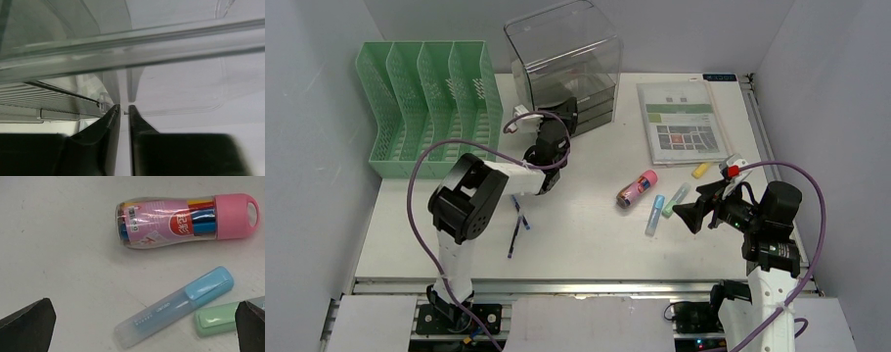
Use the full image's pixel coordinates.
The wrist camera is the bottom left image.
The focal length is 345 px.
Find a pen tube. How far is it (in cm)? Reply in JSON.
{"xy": [185, 221], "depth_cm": 31.5}
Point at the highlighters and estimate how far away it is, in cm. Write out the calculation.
Pixel: (175, 306)
Endpoints: (117, 340), (229, 275)
Apparent span = sqrt((229 - 117)**2 + (340 - 275)**2) = 129 px
Actual span ~ 12.0 cm
Distance from the camera = focal length * actual span / apparent span = 345 * 12.0 / 129 = 32.1 cm
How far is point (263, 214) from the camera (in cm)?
34.7
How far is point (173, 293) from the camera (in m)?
0.323
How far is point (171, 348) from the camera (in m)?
0.308
